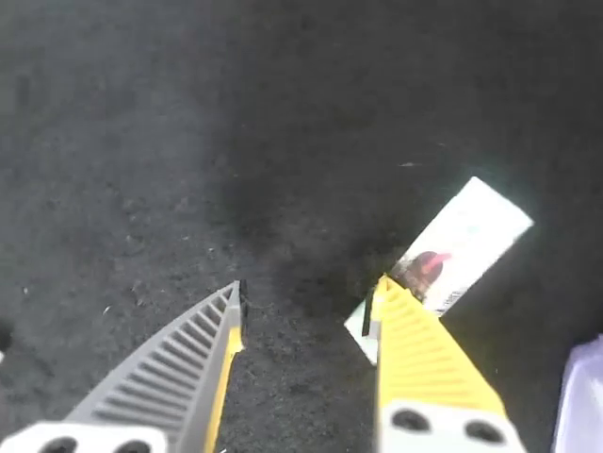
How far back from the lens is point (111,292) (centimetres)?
Approximately 14.8 cm.
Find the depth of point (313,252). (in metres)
Depth: 0.142 m.
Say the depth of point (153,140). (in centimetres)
It's 12.4 cm away.
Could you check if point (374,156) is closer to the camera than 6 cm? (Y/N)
N.
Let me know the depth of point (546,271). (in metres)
It's 0.145 m away.
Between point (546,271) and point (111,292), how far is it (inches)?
They're about 5.8 in apart.
